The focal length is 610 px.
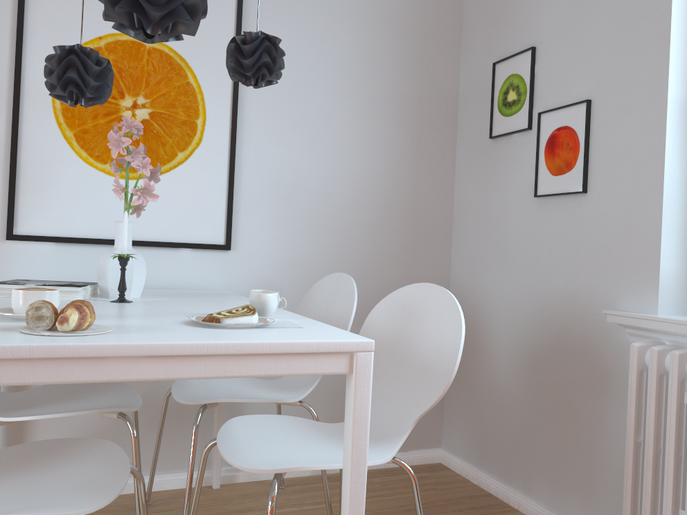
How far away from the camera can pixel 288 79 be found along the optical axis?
2526 millimetres

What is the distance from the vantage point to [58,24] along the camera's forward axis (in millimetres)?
2157

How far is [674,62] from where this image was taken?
187 centimetres

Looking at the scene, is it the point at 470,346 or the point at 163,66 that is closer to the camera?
the point at 163,66

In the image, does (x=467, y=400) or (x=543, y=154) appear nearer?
(x=543, y=154)

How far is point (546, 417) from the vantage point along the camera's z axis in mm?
2279

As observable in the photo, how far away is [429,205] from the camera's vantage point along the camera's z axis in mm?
2817

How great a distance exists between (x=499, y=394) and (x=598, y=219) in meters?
0.84

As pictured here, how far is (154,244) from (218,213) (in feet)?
0.91

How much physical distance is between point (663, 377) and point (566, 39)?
4.07 feet

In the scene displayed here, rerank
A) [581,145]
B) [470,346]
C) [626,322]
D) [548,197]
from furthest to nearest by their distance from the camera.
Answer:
[470,346]
[548,197]
[581,145]
[626,322]

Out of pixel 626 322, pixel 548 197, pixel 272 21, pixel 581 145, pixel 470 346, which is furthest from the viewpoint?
pixel 470 346

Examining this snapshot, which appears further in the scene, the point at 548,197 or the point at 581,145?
the point at 548,197

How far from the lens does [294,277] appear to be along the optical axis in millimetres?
2561

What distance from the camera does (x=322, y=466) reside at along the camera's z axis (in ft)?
4.43

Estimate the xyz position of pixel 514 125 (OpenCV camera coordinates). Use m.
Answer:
(0.69, -0.53, 2.49)

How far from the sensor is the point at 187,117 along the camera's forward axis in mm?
2351

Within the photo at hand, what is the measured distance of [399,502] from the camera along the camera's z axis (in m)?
2.37

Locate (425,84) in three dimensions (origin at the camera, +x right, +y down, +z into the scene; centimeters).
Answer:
(37, -79, 279)

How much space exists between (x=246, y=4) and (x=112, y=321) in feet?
5.28

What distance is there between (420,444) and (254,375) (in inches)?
73.0

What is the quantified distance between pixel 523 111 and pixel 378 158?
0.63 metres

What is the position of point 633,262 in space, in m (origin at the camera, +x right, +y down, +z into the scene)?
(0.91, 0.02, 1.96)
